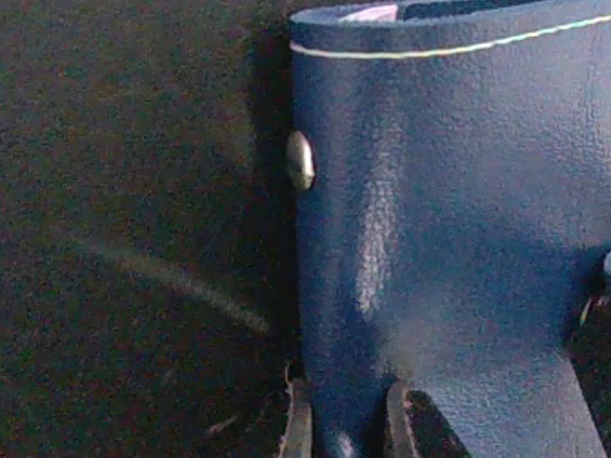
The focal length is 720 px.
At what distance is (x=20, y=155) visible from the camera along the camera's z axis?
0.067 m

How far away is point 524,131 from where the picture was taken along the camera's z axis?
0.291ft

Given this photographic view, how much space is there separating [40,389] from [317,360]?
1.18 inches

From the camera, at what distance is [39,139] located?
0.222 ft

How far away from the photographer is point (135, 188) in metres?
0.075

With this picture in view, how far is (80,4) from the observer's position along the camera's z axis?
66mm

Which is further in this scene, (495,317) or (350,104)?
(495,317)

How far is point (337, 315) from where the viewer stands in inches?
3.25

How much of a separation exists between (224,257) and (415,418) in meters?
0.028

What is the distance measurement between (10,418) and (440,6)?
2.63 inches

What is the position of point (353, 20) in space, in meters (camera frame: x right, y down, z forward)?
(0.005, -0.022, 0.073)

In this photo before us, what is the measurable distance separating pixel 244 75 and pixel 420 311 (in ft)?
0.117

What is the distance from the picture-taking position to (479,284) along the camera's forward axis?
0.092 metres

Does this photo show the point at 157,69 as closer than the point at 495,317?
Yes

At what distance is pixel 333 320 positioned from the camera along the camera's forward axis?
0.271 feet

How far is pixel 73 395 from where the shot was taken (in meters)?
0.078

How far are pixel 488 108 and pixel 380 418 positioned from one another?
4.0cm

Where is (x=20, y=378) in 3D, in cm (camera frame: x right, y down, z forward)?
(-2.9, 1.5, 7.4)

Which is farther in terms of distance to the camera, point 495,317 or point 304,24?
point 495,317

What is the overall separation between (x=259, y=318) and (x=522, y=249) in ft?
0.120

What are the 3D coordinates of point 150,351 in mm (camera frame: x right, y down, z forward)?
(-17, 14, 81)
